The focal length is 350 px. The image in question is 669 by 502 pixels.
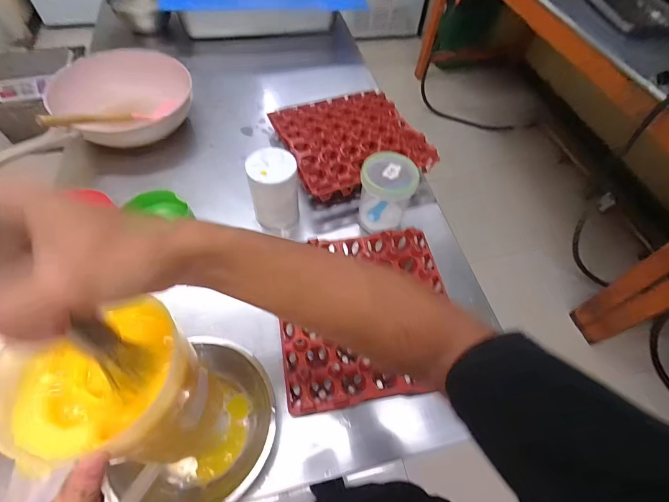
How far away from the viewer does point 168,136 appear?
85.5 centimetres

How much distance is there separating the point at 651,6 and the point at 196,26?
189.1 cm

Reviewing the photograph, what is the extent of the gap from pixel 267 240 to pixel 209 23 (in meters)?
1.18

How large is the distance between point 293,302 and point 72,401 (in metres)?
0.20

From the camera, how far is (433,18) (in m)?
2.34

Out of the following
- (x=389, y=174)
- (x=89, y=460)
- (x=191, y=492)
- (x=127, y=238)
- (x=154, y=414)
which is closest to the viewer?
(x=127, y=238)

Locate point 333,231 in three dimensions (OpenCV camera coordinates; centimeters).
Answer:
(-0.2, -4.5, 80.6)

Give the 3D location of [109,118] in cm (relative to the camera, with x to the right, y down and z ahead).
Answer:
(-50.1, -29.4, 78.3)

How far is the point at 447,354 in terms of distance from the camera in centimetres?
25.2

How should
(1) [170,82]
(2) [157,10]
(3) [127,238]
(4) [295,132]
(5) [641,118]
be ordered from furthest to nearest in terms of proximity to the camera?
(5) [641,118], (2) [157,10], (1) [170,82], (4) [295,132], (3) [127,238]

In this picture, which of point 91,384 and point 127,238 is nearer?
point 127,238

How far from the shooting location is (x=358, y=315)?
24.9cm

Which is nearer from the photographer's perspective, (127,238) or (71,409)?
(127,238)

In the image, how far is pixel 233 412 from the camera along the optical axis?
51.8cm

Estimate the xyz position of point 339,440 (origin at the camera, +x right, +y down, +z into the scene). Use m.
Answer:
(0.014, 0.556, 1.033)

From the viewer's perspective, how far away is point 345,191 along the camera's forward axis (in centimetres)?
70.7

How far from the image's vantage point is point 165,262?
0.616ft

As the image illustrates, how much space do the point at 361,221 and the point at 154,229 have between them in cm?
56.5

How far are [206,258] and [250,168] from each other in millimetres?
443

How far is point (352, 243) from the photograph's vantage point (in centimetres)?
66.4

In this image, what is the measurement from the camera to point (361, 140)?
0.77 m

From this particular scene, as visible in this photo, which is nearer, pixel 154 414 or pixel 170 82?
pixel 154 414

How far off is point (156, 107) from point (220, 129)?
0.614 ft
